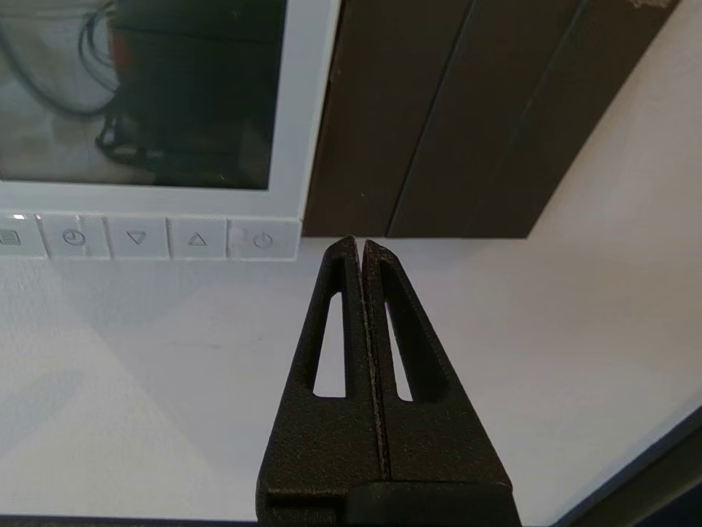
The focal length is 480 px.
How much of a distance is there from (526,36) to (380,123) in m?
0.04

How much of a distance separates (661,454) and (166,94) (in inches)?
16.13

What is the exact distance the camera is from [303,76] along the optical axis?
10.7 cm

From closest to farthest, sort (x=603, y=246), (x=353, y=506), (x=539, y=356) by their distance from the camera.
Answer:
(x=353, y=506) < (x=603, y=246) < (x=539, y=356)

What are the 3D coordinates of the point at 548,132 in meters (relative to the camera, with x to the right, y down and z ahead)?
(0.057, -0.038, 0.142)

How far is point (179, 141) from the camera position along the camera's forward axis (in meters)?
0.11

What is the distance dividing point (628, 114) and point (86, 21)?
15.5 centimetres

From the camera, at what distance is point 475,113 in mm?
132

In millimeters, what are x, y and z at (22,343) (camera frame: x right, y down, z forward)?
(-121, 30, 166)

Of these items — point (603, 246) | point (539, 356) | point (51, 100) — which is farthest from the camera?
point (539, 356)

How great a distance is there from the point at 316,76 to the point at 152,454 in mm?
209

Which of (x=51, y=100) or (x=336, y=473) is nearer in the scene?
(x=336, y=473)

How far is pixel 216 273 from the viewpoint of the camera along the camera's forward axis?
0.538 ft

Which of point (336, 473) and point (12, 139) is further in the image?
point (12, 139)

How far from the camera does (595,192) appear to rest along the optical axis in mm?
177

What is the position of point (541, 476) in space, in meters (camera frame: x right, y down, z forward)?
(0.142, 0.160, 0.362)

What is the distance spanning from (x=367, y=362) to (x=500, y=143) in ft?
0.27

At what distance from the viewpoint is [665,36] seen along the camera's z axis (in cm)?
14.2

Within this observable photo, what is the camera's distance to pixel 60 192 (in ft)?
0.37

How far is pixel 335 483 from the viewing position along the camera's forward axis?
0.232ft

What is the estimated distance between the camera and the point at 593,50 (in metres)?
0.13

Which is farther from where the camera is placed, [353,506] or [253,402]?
[253,402]
